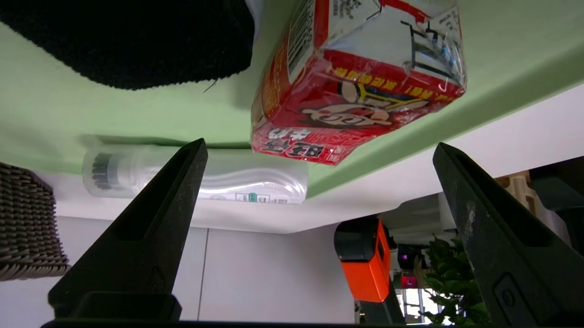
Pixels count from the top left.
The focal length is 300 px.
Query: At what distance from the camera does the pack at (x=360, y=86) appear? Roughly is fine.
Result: 8 cm or so.
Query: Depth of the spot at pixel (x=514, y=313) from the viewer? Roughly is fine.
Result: The camera is 7 cm from the spot at pixel (x=514, y=313).
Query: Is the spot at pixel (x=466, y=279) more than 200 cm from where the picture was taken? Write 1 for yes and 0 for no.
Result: 1
